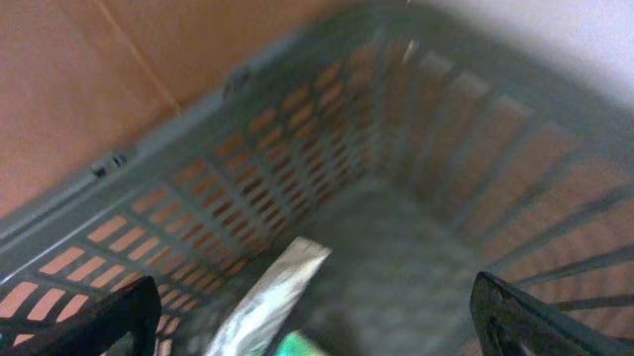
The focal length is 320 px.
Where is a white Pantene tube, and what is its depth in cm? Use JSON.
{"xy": [248, 330], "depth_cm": 34.1}
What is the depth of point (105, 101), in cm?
25.9
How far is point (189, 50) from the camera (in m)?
0.286
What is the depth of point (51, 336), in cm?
6.1
